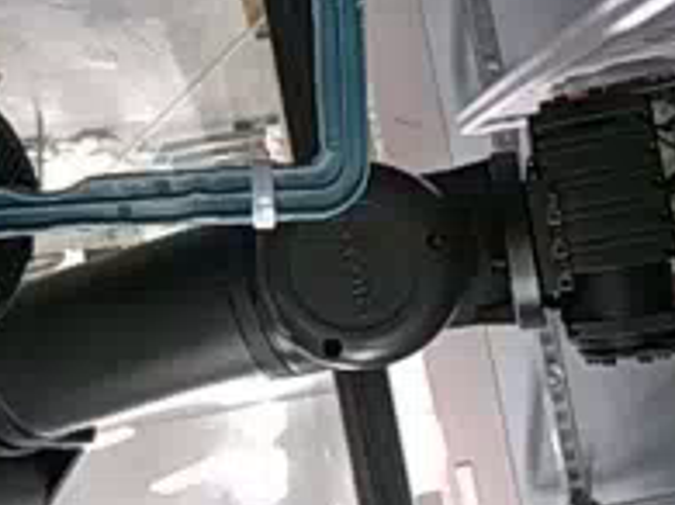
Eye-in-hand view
how far apart pixel (583,281) and pixel (385,416)
(A) 59.1 in
(B) 27.6 in
(C) 6.0 in
(D) 12.9 in
D
Assess if pixel (572,219) is at a larger distance from the camera than pixel (250,406).
(A) Yes
(B) No
B
is the camera less than 21 in away from pixel (344,278)
(A) Yes
(B) No
A
Which has more distance from the camera: pixel (645,167) or pixel (385,416)?
(A) pixel (385,416)
(B) pixel (645,167)
A
Report the depth value at pixel (583,281).
(A) 1.4 in
(B) 5.6 in
(C) 11.1 in
(D) 2.8 in
C
How much distance separates the camera from pixel (84,340)?
(A) 11.6 in
(B) 6.2 in
A
